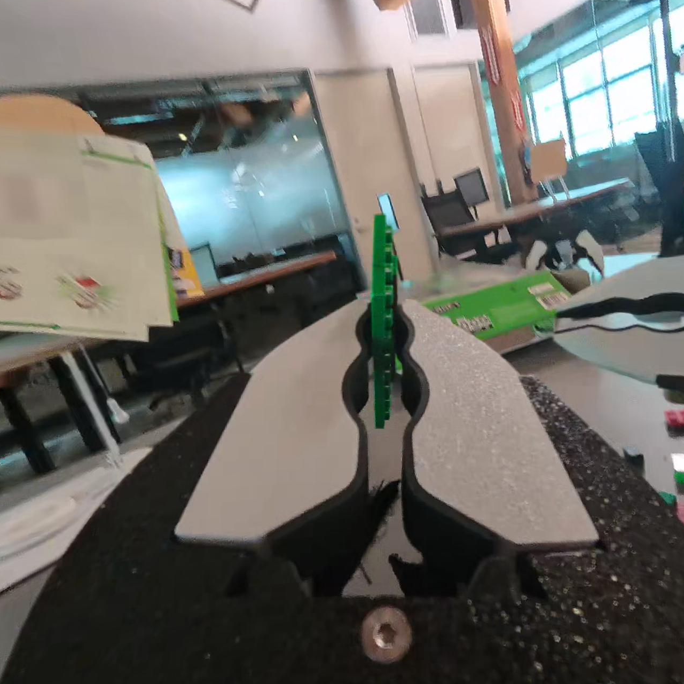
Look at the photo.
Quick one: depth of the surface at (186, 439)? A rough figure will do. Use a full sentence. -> The distance between the lens and the surface at (186, 439) is 3 inches.
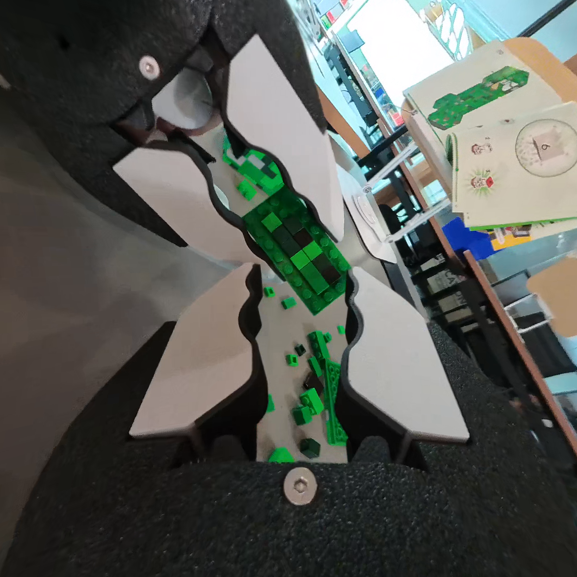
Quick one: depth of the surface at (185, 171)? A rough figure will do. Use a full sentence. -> The distance between the lens and the surface at (185, 171) is 5 inches.
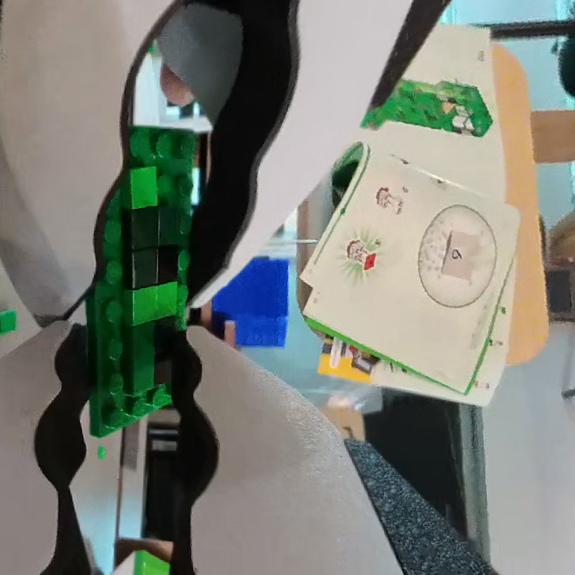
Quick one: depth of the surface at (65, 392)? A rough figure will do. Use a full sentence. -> The distance between the lens and the surface at (65, 392) is 4 inches.
